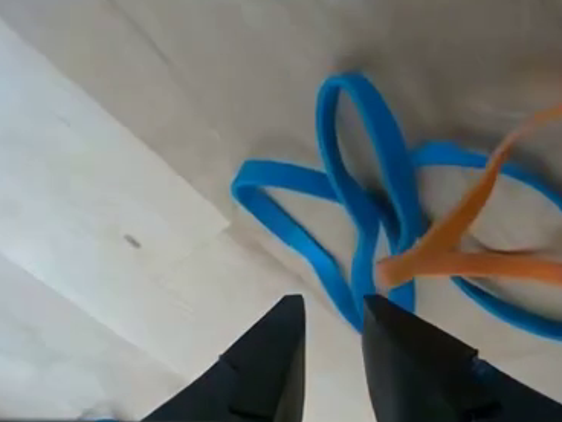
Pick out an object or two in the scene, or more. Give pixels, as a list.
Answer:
- blue bands (365, 251)

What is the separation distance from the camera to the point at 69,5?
0.116 meters

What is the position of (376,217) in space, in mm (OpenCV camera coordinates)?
(24, 2, 124)

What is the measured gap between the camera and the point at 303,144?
0.401 ft

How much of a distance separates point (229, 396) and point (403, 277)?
0.065m

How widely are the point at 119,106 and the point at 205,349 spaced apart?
0.342ft

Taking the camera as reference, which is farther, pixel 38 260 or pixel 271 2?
pixel 38 260

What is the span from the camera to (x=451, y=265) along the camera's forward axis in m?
0.120

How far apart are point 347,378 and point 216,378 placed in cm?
12.6

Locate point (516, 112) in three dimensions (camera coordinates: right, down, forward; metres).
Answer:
(0.050, -0.021, 0.103)

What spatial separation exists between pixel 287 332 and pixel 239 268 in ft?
0.253

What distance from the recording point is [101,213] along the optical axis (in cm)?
15.9

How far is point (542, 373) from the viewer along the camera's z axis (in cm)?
15.1

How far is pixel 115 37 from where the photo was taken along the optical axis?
11.8 centimetres

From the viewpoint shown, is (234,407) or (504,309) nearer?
(234,407)

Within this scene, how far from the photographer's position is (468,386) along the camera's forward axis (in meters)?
0.064

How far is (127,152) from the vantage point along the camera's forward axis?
0.459ft

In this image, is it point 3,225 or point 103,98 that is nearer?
point 103,98
